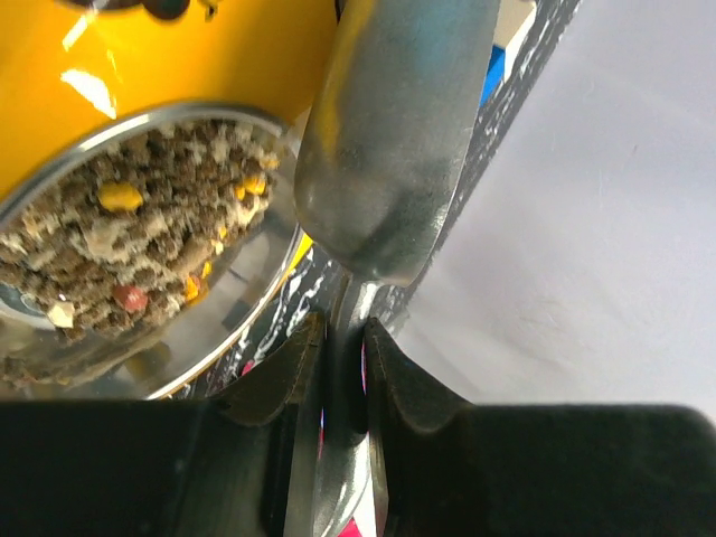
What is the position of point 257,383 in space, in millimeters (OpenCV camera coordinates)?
(-18, 22, 86)

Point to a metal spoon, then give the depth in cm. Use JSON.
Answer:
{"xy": [386, 145], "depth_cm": 10.9}

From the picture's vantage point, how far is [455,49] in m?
0.11

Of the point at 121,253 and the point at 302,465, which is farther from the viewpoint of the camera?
the point at 121,253

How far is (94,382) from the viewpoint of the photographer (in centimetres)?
17.9

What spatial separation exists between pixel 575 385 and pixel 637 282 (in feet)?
0.66

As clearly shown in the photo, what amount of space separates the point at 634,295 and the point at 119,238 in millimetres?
680

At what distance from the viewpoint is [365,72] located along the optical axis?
11.0 cm

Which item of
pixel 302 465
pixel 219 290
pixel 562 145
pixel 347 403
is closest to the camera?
pixel 302 465

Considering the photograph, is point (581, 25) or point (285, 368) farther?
point (581, 25)

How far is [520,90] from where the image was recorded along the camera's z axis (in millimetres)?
551

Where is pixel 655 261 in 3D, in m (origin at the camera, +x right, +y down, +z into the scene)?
(0.420, -0.015, 0.596)

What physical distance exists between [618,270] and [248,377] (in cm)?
67.1

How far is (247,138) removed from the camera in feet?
0.53

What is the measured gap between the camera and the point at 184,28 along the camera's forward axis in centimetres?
10.3

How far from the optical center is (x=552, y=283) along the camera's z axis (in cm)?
67.9

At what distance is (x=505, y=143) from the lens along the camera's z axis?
0.65m

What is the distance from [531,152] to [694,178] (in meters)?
0.20
